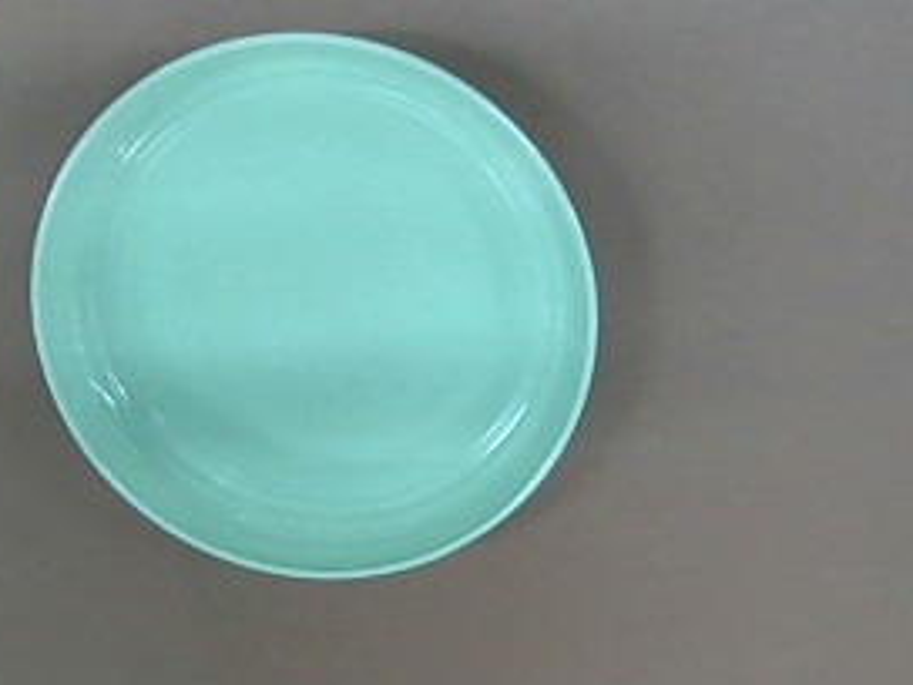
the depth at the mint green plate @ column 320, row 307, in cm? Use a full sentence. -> The mint green plate @ column 320, row 307 lies at roughly 47.6 cm from the camera.
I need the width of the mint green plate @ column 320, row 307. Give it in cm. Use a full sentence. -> The mint green plate @ column 320, row 307 has a width of 19.7 cm.
